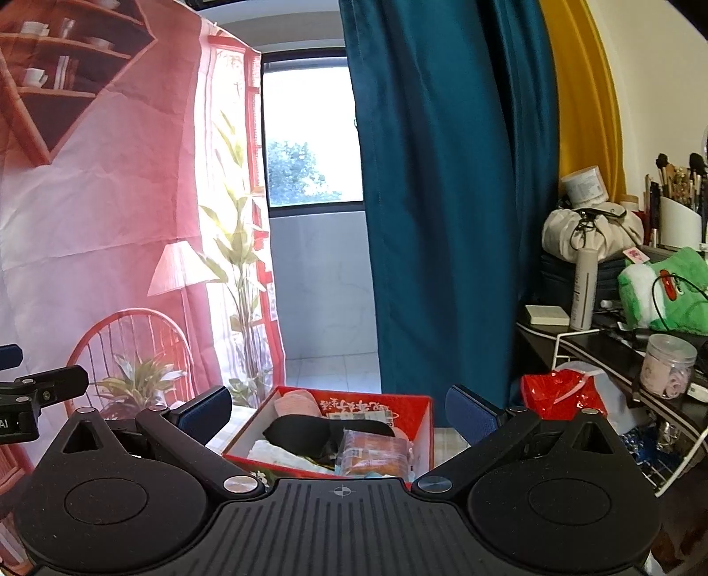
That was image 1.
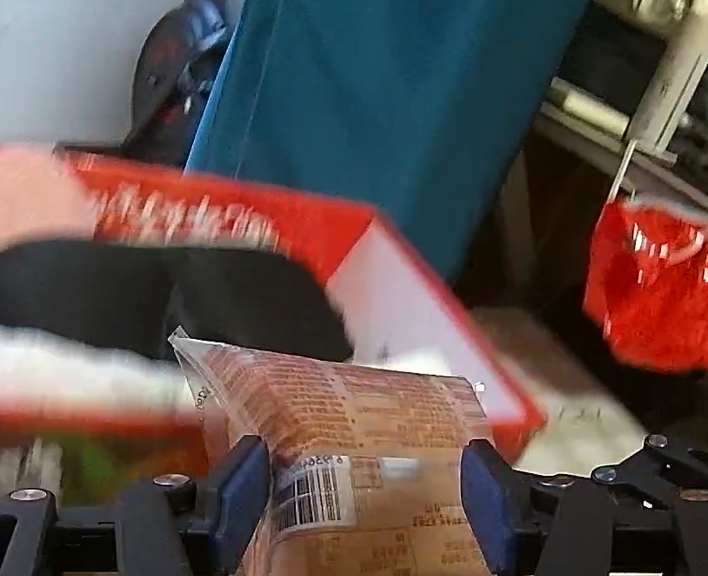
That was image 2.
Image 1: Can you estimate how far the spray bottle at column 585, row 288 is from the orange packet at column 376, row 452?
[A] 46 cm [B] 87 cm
[A]

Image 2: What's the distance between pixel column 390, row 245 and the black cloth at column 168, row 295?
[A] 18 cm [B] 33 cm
[A]

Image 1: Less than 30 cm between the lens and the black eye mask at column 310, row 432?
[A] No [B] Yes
[A]

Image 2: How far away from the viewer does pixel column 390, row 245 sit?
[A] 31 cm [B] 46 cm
[B]

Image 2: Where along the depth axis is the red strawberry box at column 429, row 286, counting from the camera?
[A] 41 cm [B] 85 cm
[A]

